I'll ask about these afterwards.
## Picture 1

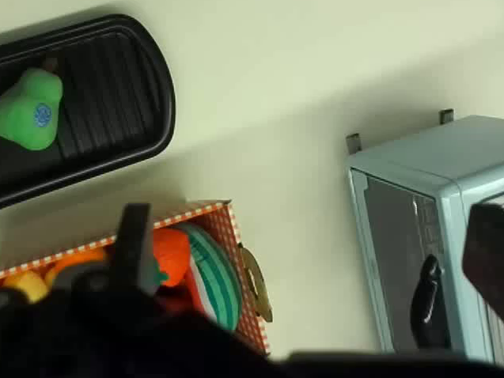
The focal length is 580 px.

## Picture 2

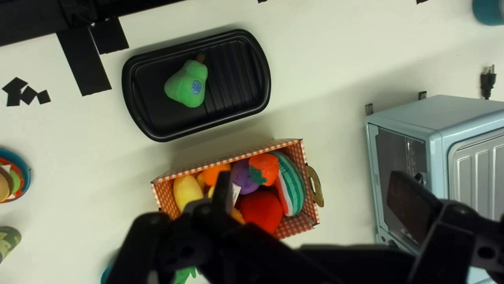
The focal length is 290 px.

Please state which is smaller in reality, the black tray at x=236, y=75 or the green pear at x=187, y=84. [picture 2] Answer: the green pear
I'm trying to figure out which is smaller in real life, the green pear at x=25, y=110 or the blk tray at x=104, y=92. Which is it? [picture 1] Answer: the green pear
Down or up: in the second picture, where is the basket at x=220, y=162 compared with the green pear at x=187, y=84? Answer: down
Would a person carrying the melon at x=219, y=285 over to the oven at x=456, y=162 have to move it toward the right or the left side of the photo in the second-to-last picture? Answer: right
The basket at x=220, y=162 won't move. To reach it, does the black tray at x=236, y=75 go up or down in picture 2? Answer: down
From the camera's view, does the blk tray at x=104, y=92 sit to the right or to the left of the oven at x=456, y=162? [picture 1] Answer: left
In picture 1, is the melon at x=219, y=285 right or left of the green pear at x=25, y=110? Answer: right
